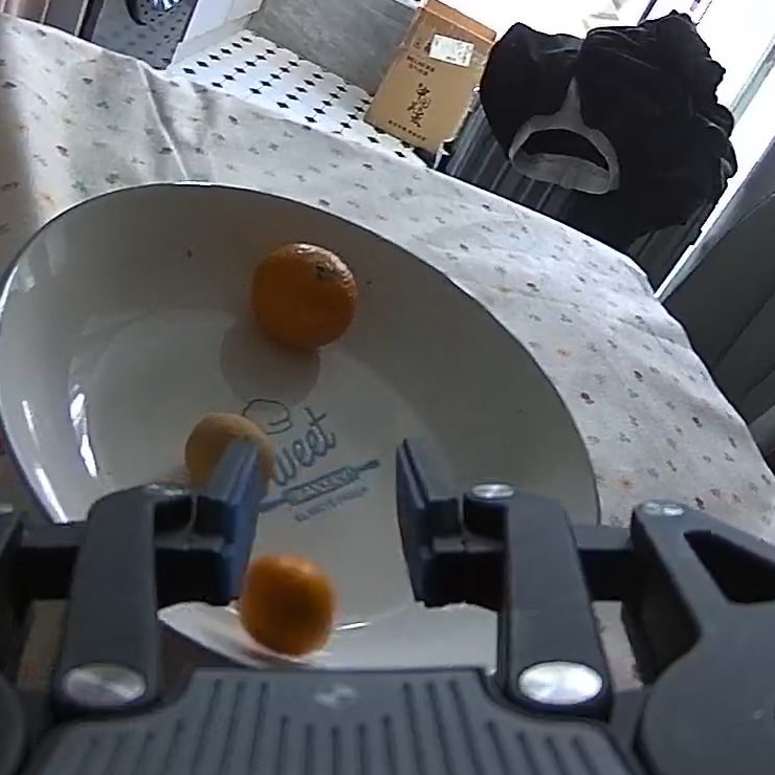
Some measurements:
Is the larger orange mandarin at x=302, y=293 too wide to fit in a gripper that opens to 1.7 cm?
A: Yes
B: No
A
Thinking about the small orange mandarin at x=288, y=602, would the larger orange mandarin at x=302, y=293 need to go farther away from the camera or closer to the camera to end up in the same spot?
A: farther
B: closer
B
